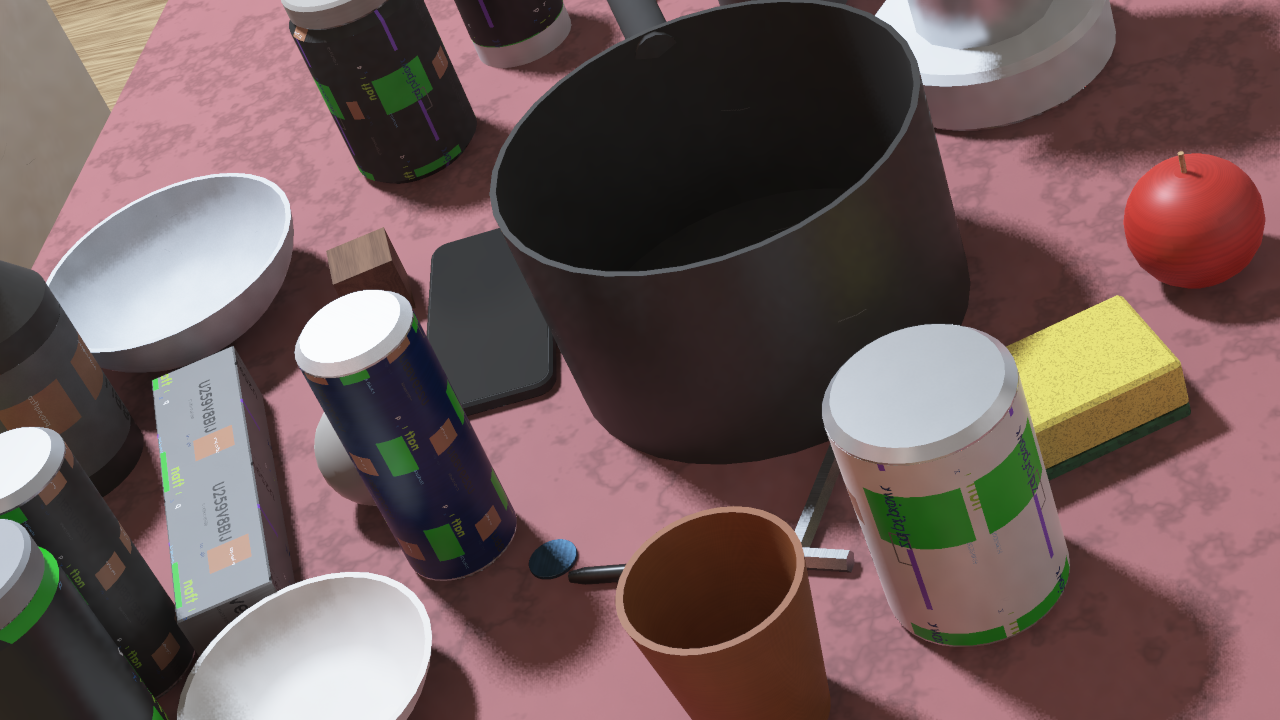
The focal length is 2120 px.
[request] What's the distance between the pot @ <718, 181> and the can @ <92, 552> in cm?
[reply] ~36.7 cm
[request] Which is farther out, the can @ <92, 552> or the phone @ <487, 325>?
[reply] the phone
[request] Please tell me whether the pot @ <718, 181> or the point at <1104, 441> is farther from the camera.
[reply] the pot @ <718, 181>
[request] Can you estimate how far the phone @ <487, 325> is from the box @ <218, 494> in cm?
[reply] ~16.5 cm
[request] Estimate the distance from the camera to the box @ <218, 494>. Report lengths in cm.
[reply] ~99.1 cm
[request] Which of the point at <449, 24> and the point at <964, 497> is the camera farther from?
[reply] the point at <449, 24>
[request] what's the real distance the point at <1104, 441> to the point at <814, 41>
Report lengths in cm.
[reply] ~25.4 cm
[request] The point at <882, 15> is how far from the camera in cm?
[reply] ~112.0 cm
